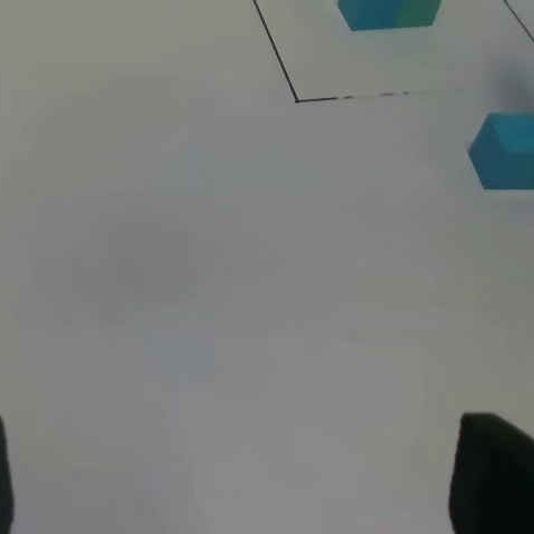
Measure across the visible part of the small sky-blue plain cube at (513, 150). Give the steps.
Real span: about 5.3 cm
Endpoints: (513, 115), (513, 188)
Apparent span = 188 - 115 = 73 px
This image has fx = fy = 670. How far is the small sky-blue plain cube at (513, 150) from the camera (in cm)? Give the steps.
Distance from the camera = focal length * real span / apparent span = 670 * 5.3 / 73 = 48.6 cm
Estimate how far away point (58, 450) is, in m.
0.35
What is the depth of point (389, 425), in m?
0.38
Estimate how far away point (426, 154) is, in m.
0.52
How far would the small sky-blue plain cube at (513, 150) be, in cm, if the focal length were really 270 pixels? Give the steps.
Distance from the camera = focal length * real span / apparent span = 270 * 5.3 / 73 = 19.6 cm
